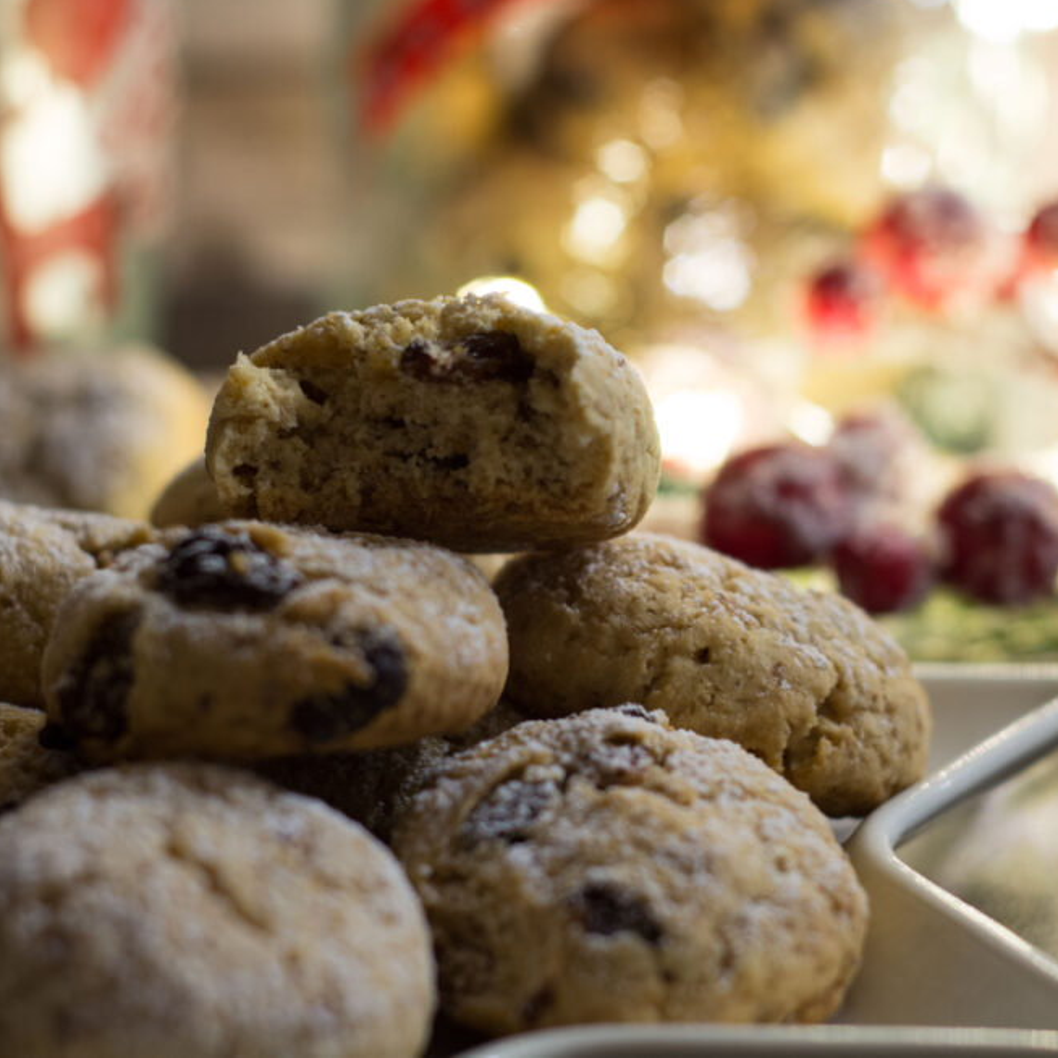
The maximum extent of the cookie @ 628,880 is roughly 0.05 meters.
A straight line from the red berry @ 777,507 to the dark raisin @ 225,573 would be 0.15 meters long.
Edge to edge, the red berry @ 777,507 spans 0.02 meters.
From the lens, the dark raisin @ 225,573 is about 0.24 meters away.
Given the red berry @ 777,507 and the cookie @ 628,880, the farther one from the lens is the red berry.
